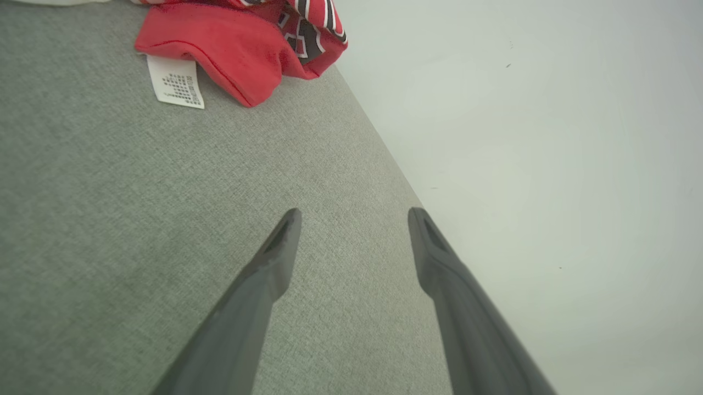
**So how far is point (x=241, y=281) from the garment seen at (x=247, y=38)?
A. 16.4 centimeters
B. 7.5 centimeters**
A

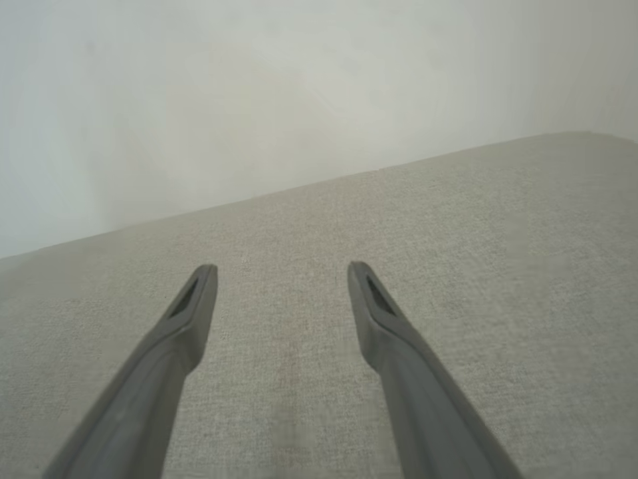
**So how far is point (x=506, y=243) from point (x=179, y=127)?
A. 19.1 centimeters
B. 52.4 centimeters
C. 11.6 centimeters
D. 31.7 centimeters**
B

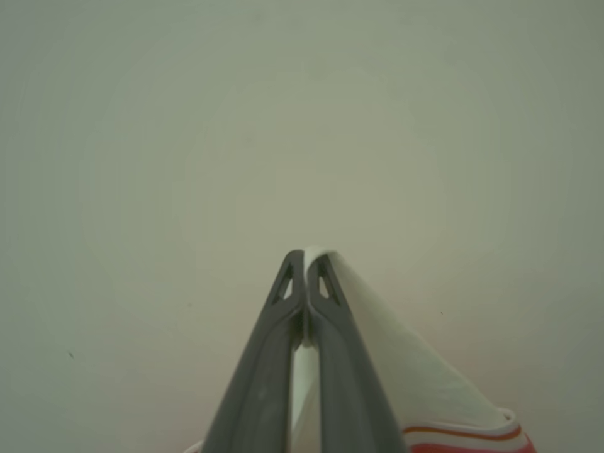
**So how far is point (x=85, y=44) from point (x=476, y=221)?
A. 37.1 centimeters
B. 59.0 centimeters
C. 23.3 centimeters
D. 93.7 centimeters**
A

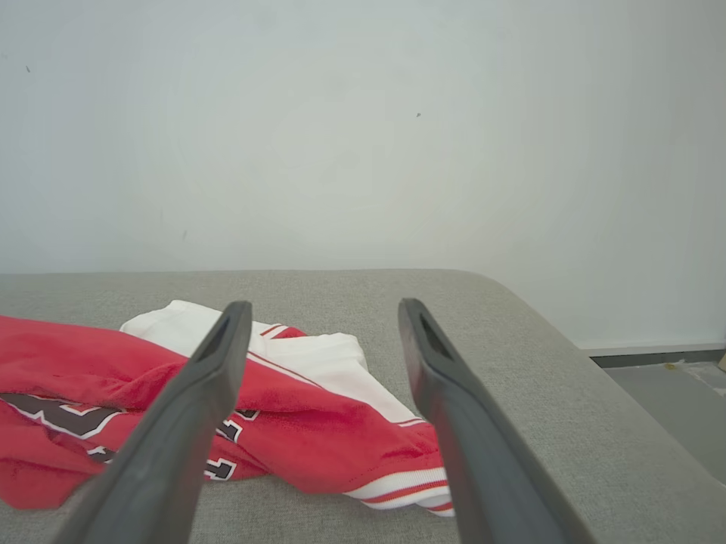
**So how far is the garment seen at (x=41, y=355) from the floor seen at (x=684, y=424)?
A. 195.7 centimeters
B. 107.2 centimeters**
B

